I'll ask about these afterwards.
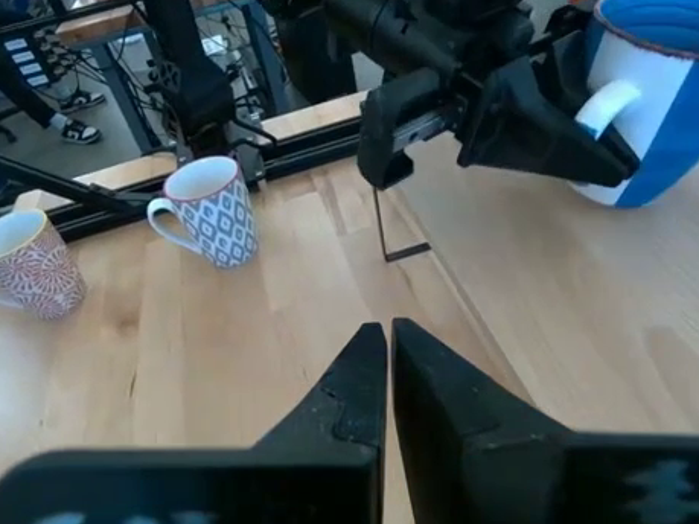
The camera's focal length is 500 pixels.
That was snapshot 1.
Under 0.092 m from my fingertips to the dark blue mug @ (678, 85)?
No
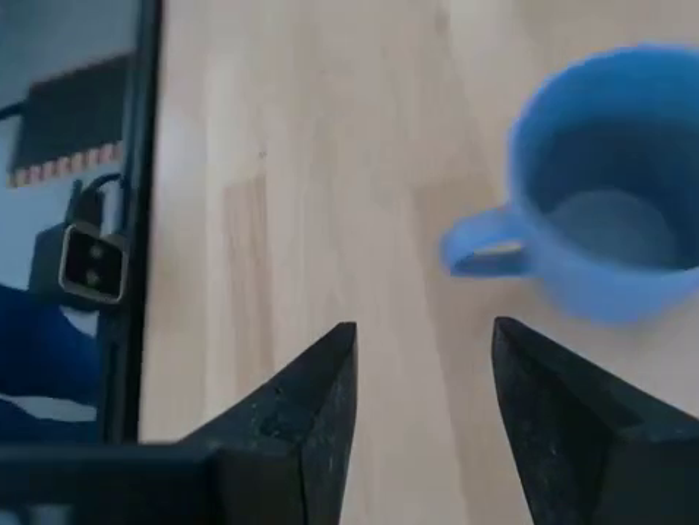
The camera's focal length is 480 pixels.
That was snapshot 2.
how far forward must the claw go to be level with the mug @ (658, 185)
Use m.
About 0.125 m
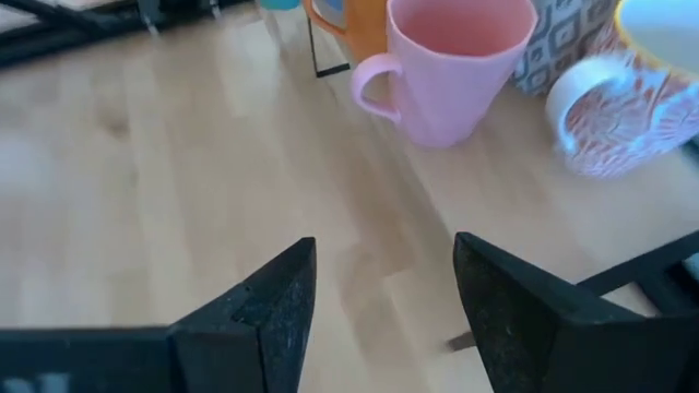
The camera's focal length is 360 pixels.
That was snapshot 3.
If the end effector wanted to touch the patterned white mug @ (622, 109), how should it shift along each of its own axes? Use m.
0.147 m to the right; 0.031 m up; 0.113 m forward
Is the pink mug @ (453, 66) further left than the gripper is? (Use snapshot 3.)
No
